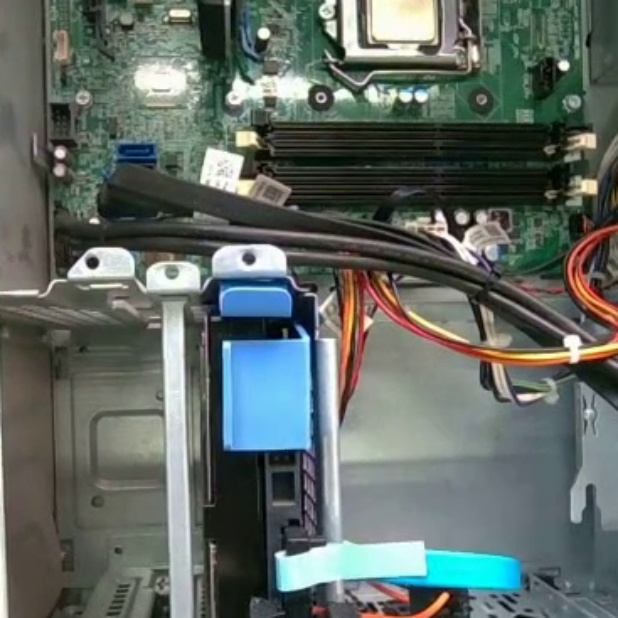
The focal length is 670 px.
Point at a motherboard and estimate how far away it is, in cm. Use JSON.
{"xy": [401, 56], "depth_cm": 29.7}
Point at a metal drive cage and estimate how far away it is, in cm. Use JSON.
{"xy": [103, 266], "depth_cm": 15.2}
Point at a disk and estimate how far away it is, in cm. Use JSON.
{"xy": [266, 394], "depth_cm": 15.6}
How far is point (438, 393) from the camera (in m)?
0.321
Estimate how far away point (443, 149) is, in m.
0.299
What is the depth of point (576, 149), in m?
0.295
